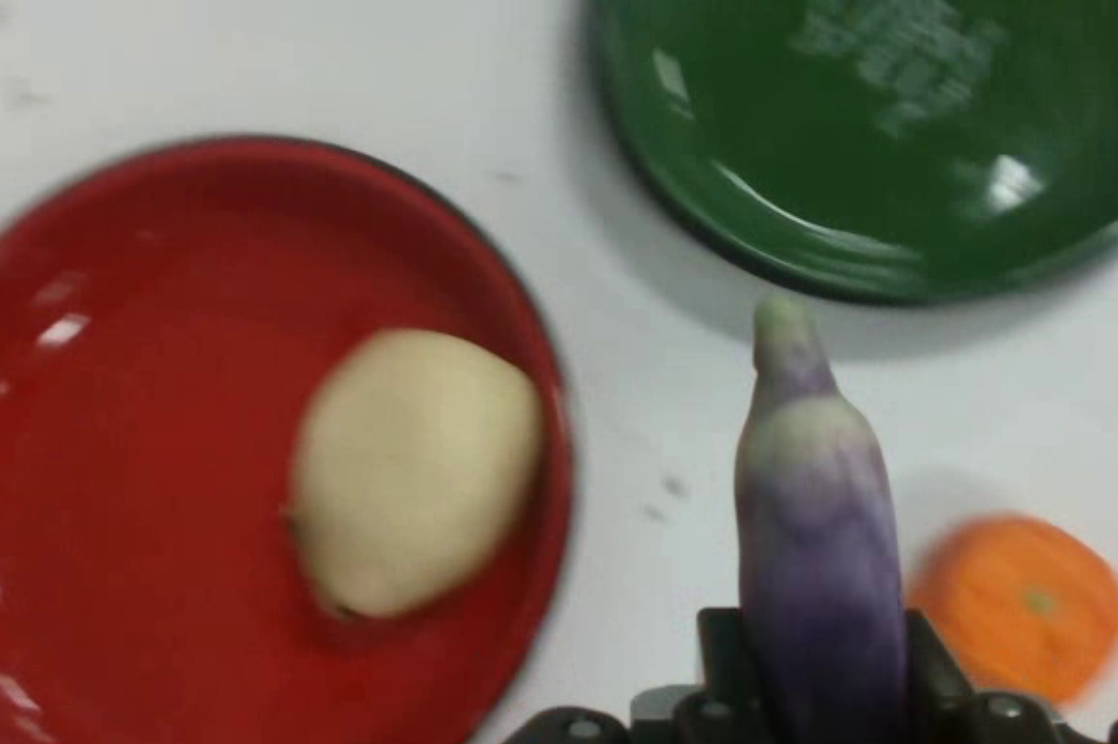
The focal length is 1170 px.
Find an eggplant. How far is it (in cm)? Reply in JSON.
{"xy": [823, 559], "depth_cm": 14.5}
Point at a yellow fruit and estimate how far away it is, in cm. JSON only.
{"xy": [411, 493], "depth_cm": 34.8}
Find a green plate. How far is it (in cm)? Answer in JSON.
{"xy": [929, 157], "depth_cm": 40.5}
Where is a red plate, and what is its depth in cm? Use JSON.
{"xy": [118, 389], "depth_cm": 41.9}
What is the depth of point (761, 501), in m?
0.150
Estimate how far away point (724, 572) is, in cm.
39.2
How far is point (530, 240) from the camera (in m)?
0.419
